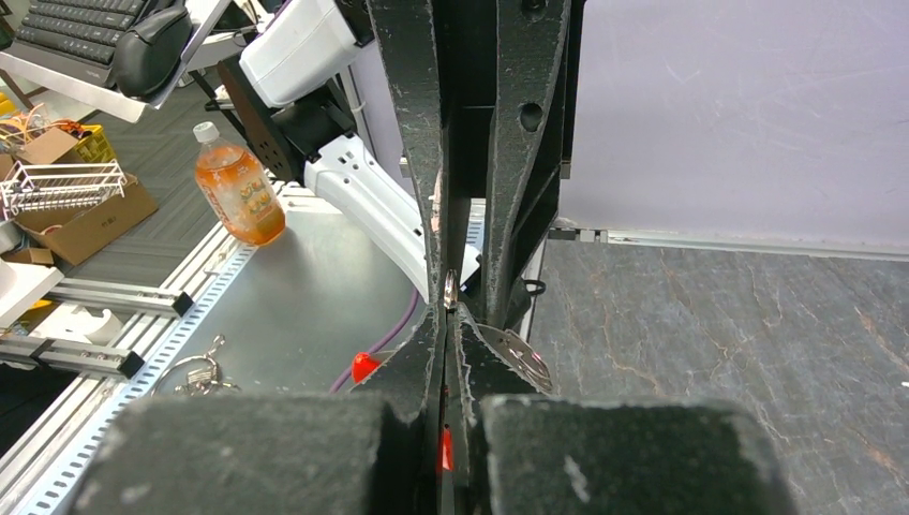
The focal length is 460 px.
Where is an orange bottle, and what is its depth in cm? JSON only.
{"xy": [235, 185], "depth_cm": 68.2}
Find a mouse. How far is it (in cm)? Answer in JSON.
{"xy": [152, 42], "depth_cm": 41.8}
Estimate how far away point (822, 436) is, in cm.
43.9
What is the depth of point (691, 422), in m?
0.033
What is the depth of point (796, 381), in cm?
47.9
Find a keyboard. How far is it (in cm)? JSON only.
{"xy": [71, 31], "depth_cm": 52.6}
